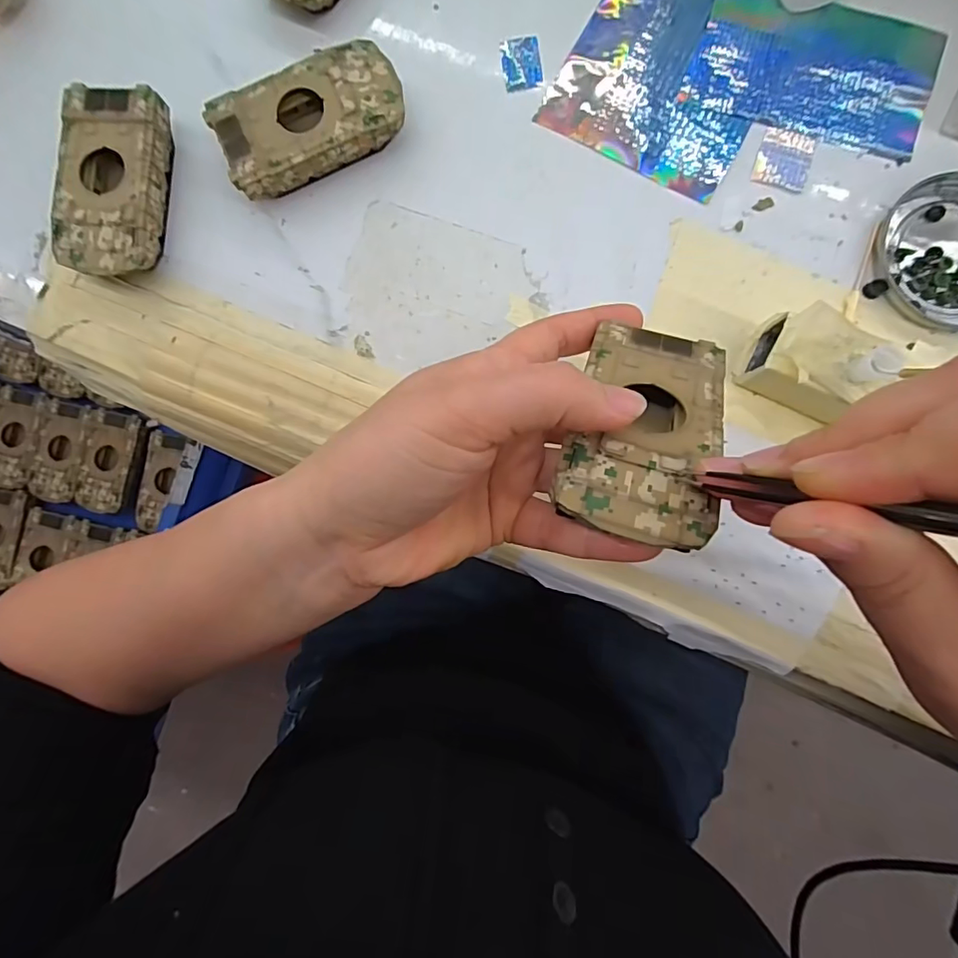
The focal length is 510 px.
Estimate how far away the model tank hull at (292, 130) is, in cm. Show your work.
Edge pixels: (225, 158), (400, 79)
Physical size ≈ 10.3 cm
Size in the image = √((400 - 225)² + (158 - 79)²) = 192 px
Depth = focal length · physical size / size in the image = 510 · 10.3 / 192 = 27.4 cm
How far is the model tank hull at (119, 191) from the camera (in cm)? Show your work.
Edge pixels: (122, 88), (103, 277)
Physical size ≈ 10.3 cm
Size in the image = √((122 - 103)² + (277 - 88)²) = 190 px
Depth = focal length · physical size / size in the image = 510 · 10.3 / 190 = 27.6 cm
